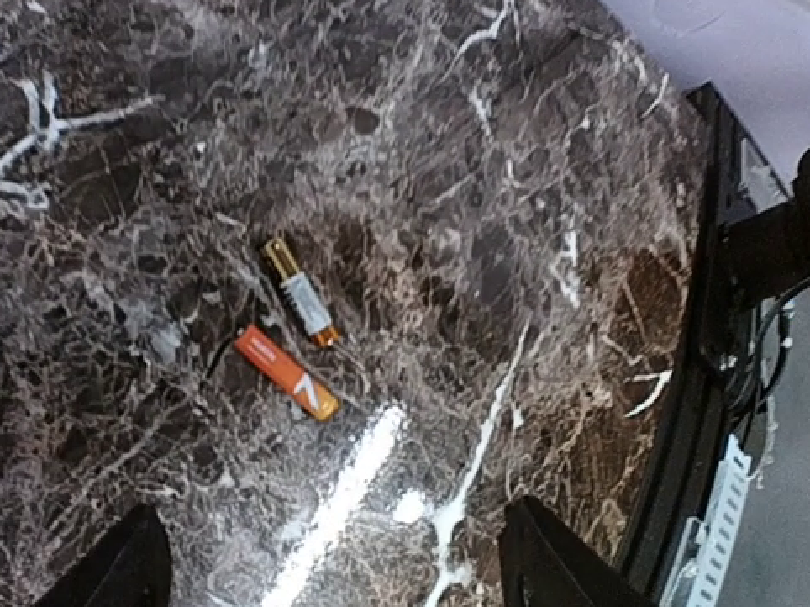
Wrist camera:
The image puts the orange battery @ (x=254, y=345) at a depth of 19.6 centimeters.
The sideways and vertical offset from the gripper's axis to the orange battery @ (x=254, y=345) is 2.7 centimeters left and 3.0 centimeters down.
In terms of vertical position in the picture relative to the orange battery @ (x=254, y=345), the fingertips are further down.
